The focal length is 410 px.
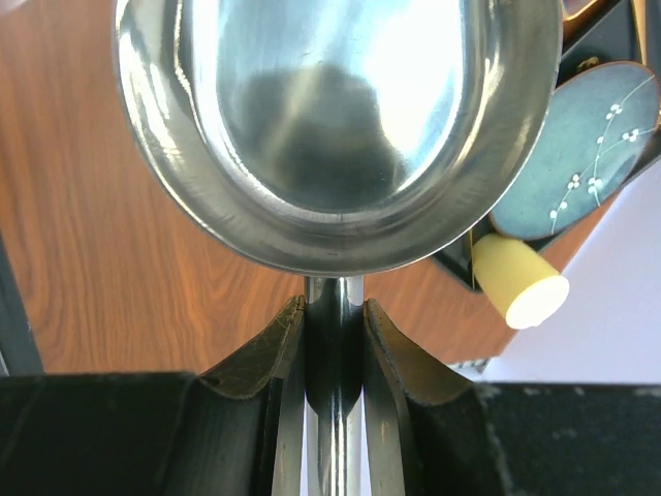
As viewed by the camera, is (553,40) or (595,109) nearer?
(553,40)

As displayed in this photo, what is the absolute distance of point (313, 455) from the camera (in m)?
0.120

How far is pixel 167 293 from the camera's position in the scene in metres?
0.421

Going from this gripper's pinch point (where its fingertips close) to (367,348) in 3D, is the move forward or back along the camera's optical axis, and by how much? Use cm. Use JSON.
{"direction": "back", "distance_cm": 4.0}

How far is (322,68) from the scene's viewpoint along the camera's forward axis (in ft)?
0.372

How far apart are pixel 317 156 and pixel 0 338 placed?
1.467 ft

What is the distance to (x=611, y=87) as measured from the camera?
0.413 metres

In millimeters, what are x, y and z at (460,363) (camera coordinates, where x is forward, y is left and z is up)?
(756, -226, -203)

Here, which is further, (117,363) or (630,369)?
(630,369)

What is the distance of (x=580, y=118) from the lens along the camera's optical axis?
43.5 cm

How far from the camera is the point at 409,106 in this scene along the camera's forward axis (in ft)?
0.388

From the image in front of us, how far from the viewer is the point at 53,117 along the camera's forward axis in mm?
286

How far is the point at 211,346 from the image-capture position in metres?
0.494

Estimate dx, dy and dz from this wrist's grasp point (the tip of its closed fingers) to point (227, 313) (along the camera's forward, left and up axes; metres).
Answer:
(0.318, 0.126, -0.050)

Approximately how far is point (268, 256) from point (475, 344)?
2.218 ft

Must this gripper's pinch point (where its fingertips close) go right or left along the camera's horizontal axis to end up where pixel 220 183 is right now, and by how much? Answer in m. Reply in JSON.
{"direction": "left", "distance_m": 0.032}

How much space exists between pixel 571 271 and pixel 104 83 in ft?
2.168

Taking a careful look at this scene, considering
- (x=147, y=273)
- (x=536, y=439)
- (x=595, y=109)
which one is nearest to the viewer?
(x=536, y=439)

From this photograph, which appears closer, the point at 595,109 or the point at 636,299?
the point at 595,109

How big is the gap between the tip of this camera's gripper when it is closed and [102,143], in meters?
0.260

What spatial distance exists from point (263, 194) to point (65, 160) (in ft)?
0.883

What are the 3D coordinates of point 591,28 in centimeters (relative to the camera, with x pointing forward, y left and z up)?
(35.9, -22.6, 20.2)

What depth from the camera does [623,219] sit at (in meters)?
0.564

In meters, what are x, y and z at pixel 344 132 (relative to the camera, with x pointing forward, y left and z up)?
(0.118, -0.002, 0.035)

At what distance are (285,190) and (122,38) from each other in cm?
5.6

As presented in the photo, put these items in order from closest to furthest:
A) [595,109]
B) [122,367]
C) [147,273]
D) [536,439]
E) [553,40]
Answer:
[536,439] < [553,40] < [147,273] < [595,109] < [122,367]
